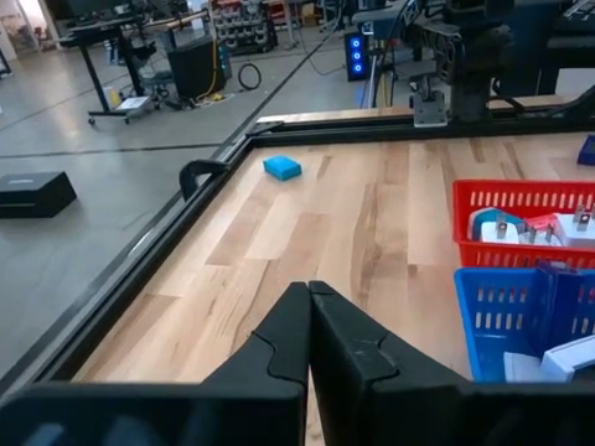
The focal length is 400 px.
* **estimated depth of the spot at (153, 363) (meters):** 0.337
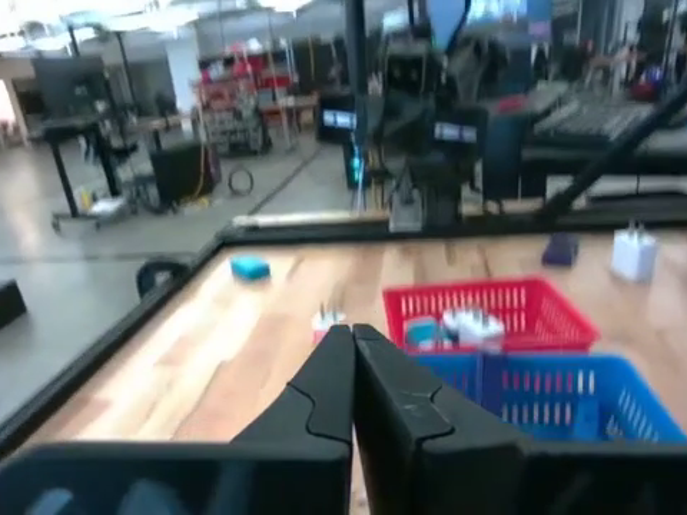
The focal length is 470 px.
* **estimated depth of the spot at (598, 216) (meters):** 0.701
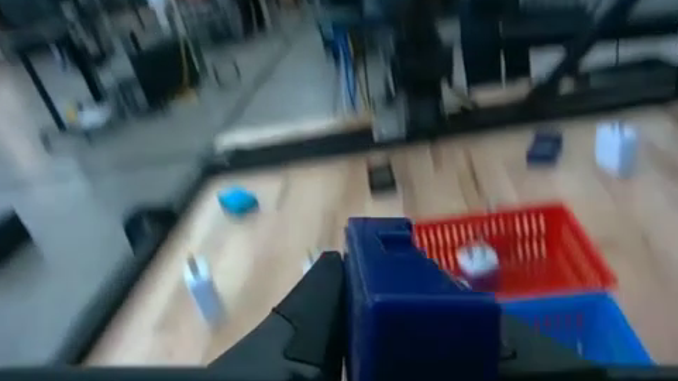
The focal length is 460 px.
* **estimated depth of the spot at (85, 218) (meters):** 2.628
